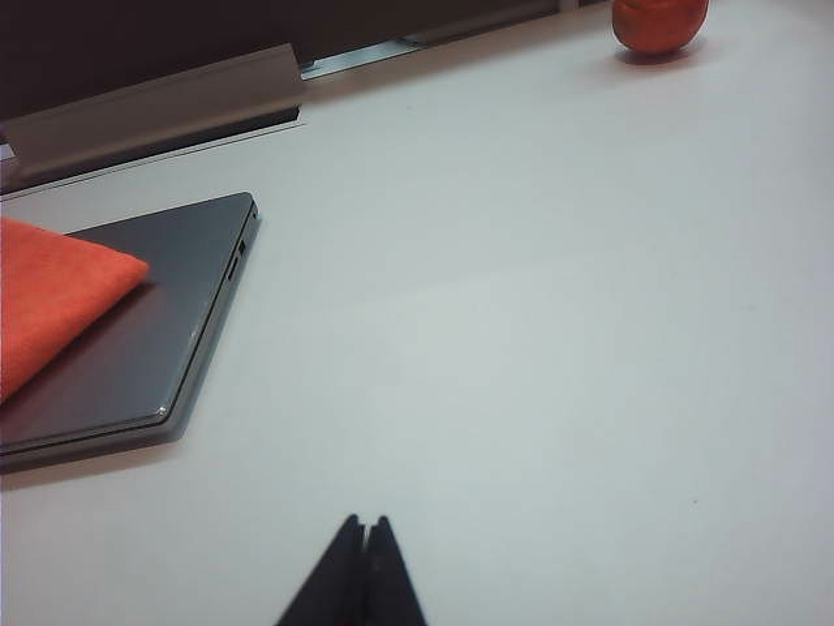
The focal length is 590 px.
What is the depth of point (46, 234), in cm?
40.7
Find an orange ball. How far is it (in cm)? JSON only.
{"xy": [653, 26], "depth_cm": 49.5}
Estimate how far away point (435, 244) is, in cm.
37.6
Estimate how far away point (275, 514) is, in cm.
24.4
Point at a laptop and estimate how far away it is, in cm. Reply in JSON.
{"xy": [117, 391], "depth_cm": 30.0}
